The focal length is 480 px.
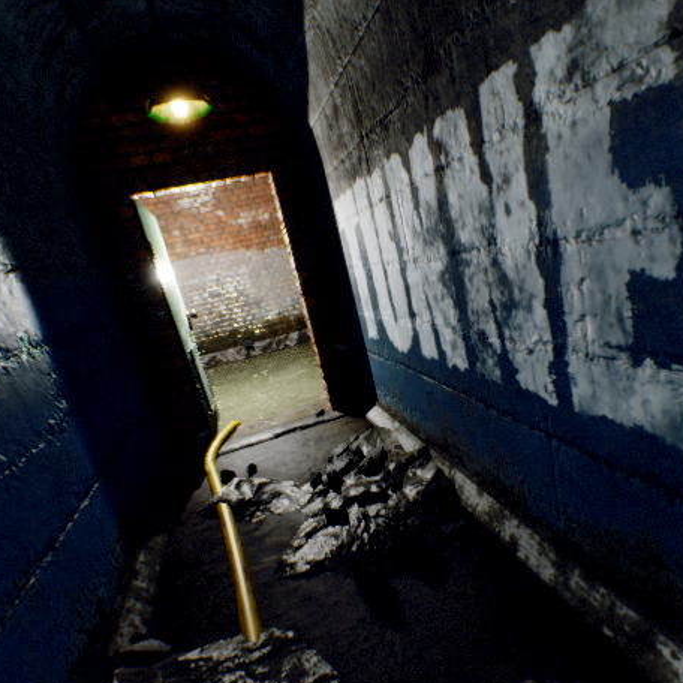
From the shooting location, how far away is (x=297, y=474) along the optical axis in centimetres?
330

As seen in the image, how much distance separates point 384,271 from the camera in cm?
289

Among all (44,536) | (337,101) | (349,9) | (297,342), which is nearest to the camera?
(44,536)

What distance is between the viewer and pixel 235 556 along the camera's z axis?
235 cm

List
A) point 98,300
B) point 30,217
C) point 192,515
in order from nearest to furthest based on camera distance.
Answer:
1. point 30,217
2. point 192,515
3. point 98,300

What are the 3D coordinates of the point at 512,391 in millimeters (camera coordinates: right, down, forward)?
(655, 195, 1752)

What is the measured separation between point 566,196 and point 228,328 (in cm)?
809

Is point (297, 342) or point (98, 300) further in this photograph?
point (297, 342)

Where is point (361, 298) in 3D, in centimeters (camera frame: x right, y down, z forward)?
(17, -30, 357)

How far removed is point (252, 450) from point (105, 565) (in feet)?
6.43

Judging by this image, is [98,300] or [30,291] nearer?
[30,291]

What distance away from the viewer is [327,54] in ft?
9.03

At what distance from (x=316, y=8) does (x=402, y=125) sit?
93cm

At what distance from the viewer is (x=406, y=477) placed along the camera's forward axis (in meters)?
2.71

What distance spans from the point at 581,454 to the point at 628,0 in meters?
1.15

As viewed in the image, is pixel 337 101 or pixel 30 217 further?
pixel 337 101

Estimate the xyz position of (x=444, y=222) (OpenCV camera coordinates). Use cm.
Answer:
(43, -48, 197)

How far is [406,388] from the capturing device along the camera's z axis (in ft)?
10.0

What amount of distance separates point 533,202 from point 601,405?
0.62 metres

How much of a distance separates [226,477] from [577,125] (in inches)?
113

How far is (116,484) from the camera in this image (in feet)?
8.31

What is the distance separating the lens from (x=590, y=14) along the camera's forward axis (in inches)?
41.5

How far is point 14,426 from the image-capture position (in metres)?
1.74
